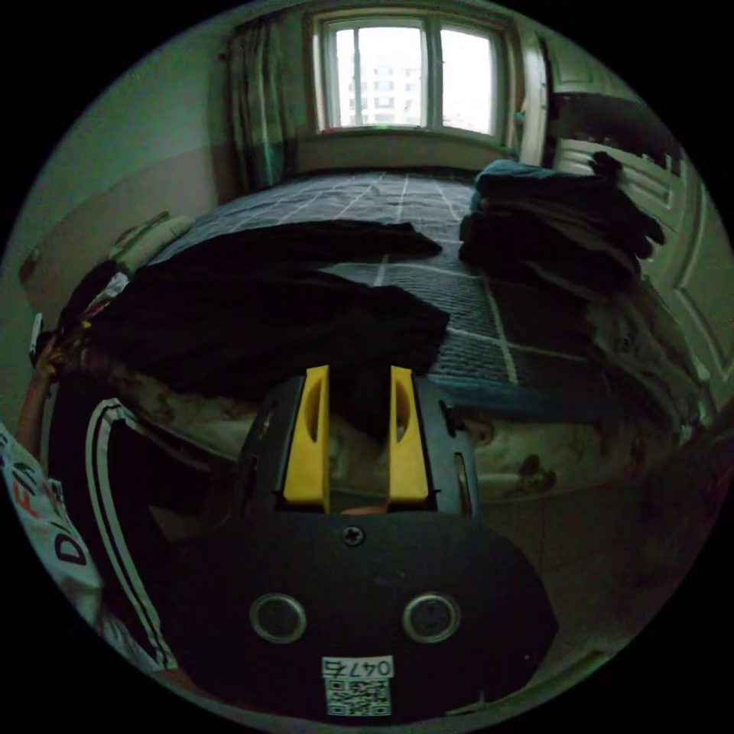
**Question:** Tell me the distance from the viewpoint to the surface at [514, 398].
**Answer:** 230 mm.

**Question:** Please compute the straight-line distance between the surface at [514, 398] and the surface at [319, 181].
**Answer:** 1820 mm.

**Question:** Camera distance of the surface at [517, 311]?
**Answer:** 320 mm.

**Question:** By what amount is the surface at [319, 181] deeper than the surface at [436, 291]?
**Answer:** 854 mm.

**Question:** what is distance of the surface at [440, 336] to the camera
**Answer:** 282 mm.

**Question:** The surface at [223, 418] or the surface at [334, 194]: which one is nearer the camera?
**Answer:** The surface at [223, 418].

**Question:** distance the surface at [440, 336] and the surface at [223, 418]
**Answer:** 303 mm.

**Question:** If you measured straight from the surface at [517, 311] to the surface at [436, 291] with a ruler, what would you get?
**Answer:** 152 mm.

